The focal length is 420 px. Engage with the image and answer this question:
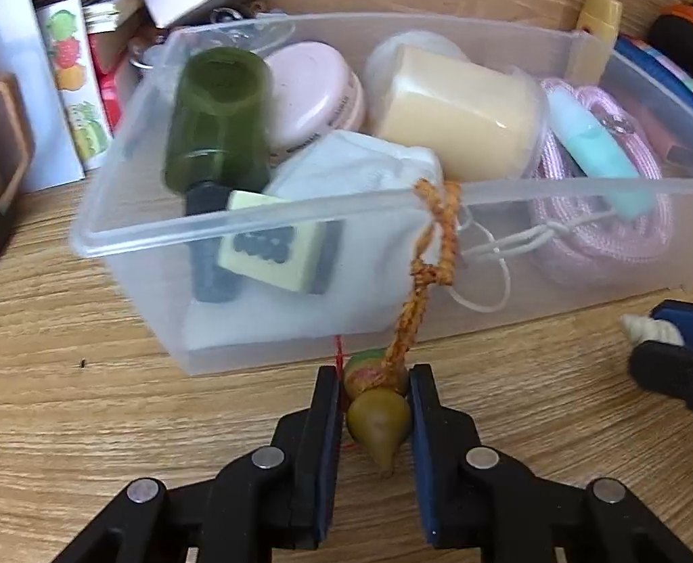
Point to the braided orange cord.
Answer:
(432, 242)

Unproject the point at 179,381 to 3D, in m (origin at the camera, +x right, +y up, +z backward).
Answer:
(-0.062, -0.037, -0.141)

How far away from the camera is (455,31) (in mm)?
200

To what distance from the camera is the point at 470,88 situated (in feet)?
0.489

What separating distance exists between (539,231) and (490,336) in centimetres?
6.0

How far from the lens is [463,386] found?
0.143 metres

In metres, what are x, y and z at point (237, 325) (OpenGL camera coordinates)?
(-0.033, -0.013, -0.122)

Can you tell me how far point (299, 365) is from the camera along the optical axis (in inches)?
5.80

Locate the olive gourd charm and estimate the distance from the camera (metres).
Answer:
(378, 420), 0.099 metres

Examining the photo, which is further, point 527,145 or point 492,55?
point 492,55

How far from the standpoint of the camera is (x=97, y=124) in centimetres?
20.1

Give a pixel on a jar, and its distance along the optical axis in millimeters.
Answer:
[459, 120], 149 millimeters

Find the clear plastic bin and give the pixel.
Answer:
(310,215)

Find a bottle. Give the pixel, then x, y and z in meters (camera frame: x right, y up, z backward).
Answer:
[216,120], at (-0.047, 0.057, -0.136)

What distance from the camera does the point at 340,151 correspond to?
0.145 metres

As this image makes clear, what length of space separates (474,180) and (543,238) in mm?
59

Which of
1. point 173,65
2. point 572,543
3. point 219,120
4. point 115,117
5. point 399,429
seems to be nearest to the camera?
point 572,543

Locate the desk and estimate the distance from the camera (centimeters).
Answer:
(40, 378), 13.5 centimeters

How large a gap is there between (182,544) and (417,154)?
143mm

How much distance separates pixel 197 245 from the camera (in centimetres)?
8.9

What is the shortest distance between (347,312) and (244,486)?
6.5 centimetres

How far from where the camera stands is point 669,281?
163 mm

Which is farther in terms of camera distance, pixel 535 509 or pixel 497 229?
pixel 497 229
